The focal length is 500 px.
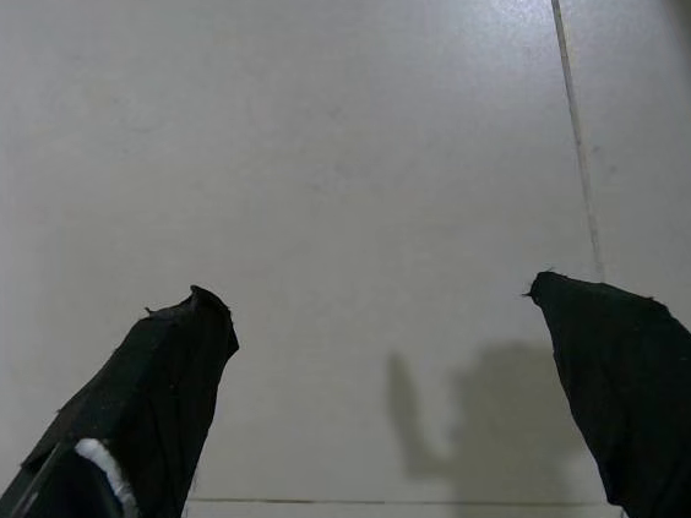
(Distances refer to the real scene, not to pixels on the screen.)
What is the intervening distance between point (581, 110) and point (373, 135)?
0.119m

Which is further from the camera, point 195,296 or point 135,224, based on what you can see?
point 135,224

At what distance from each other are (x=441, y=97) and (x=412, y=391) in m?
0.185

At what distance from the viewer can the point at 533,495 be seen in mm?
306

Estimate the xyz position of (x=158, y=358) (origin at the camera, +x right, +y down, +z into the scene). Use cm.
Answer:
(-2.8, 1.5, 7.3)

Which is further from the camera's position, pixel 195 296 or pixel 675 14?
pixel 675 14

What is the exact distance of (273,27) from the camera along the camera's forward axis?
12.37 inches

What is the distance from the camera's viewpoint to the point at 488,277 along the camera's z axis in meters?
0.298

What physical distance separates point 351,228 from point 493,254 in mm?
89

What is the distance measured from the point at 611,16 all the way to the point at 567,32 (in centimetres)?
2.3

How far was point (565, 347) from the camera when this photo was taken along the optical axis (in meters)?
0.093

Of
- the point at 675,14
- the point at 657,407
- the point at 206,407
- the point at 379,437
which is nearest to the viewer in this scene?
the point at 657,407

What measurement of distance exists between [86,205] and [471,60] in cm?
29.4

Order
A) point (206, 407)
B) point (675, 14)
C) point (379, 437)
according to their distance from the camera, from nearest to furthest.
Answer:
point (206, 407), point (675, 14), point (379, 437)

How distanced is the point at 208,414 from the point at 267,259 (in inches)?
9.82

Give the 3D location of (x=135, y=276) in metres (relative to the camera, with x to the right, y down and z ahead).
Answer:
(-0.158, 0.013, 0.372)

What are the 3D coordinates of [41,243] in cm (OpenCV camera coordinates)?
(-24.5, -1.3, 39.6)

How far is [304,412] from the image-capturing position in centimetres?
34.7

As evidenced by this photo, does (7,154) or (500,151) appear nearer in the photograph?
(500,151)

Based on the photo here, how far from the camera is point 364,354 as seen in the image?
12.92 inches

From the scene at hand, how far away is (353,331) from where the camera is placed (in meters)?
0.328

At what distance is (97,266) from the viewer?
38.2 centimetres

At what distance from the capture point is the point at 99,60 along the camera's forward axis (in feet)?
1.144
